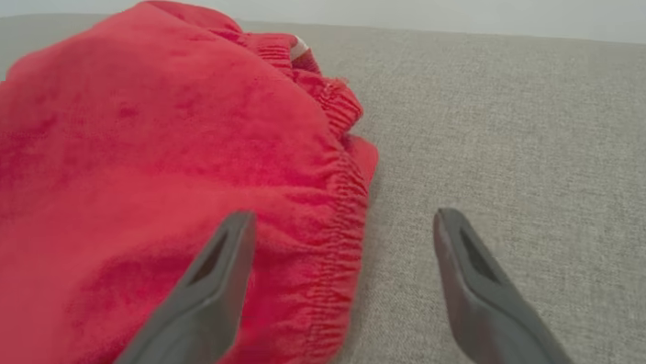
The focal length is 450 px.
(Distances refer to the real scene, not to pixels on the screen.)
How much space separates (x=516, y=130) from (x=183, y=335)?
19.7cm

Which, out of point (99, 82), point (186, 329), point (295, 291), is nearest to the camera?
point (186, 329)

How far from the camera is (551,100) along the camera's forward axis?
245mm

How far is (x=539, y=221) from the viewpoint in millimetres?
173

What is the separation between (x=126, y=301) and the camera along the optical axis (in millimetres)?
123

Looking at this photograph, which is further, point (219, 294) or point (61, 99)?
point (61, 99)

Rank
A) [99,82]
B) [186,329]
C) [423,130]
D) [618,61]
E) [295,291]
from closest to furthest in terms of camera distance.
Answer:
[186,329] → [295,291] → [99,82] → [423,130] → [618,61]

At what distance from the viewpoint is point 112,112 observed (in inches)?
6.12

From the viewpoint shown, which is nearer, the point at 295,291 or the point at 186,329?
the point at 186,329

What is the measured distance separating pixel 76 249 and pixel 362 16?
477mm

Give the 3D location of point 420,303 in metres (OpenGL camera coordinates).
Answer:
(0.033, -0.041, -0.150)

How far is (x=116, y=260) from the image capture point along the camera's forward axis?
12.3 centimetres

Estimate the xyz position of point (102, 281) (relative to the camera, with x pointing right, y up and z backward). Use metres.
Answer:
(-0.058, -0.027, -0.122)

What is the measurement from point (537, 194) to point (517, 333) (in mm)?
129

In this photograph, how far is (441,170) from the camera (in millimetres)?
203

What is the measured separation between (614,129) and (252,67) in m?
0.181

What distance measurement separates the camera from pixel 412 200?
189 mm

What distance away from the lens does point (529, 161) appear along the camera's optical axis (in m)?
0.202

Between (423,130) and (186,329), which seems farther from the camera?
(423,130)

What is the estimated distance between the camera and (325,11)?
0.561m

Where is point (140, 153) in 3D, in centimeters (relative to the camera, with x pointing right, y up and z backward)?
(-5.9, 0.9, -15.3)

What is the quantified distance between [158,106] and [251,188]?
0.144 feet

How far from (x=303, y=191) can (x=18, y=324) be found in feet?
0.282
